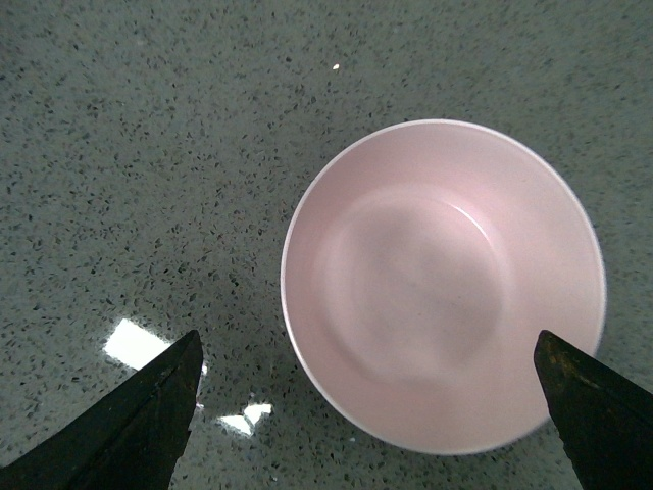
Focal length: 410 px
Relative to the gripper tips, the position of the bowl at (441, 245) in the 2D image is higher.
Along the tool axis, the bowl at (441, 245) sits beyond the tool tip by 9.1 cm.
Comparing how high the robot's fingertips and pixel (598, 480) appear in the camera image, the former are higher.
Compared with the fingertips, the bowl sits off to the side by 4.5 cm to the right.
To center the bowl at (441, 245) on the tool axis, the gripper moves 4.5 cm to the right and 2.4 cm down.
